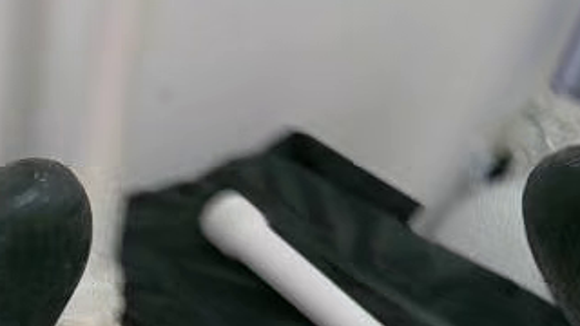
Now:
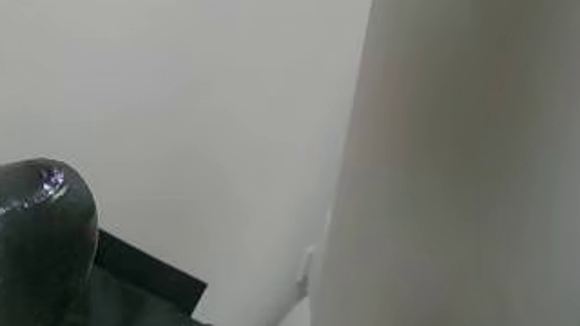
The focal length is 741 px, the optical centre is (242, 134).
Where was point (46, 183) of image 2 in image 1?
on the gripper
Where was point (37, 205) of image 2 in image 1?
on the gripper
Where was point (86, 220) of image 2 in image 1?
on the gripper
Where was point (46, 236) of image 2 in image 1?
on the gripper
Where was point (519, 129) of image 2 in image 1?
out of view
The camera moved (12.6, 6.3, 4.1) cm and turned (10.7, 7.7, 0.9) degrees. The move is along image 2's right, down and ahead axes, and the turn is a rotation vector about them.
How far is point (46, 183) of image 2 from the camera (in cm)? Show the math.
Same point in image 1: it moves with the camera, so can't triangulate
Depth ≈ 8.7 cm
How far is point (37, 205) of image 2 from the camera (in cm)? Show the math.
Same point in image 1: it moves with the camera, so can't triangulate
Depth ≈ 8.2 cm
